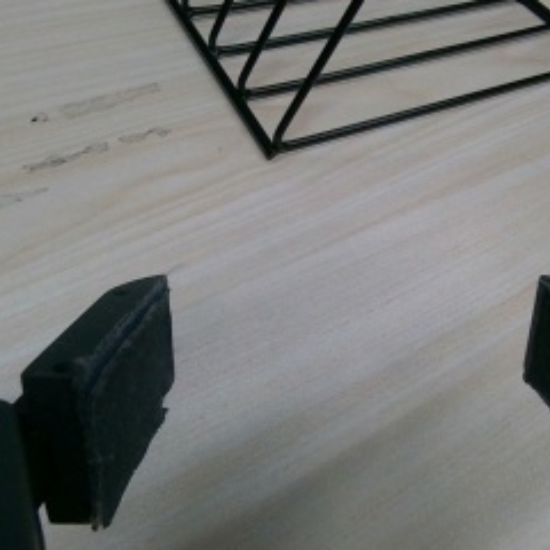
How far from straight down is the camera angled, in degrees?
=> approximately 33 degrees
